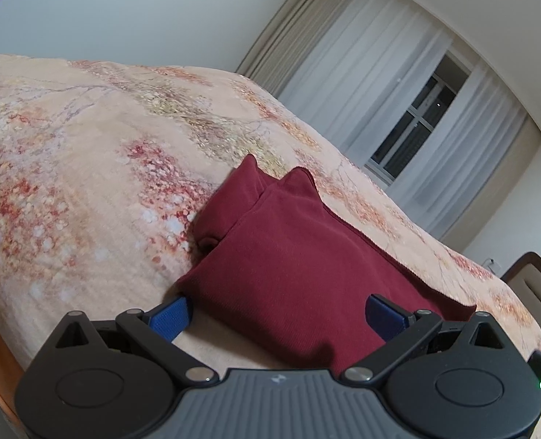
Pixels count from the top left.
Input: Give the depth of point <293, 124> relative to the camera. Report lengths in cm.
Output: 72.7 cm
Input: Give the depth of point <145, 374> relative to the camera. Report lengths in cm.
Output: 5.5 cm
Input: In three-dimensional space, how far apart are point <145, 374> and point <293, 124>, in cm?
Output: 74.4 cm
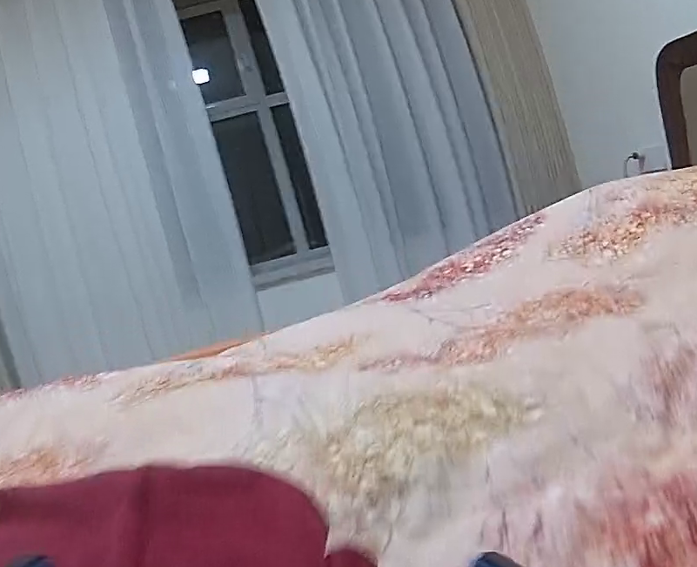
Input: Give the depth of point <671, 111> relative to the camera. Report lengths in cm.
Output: 185.4 cm
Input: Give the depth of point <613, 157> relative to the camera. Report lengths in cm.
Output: 255.7 cm
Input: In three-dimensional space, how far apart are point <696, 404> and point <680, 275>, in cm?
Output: 30.2 cm
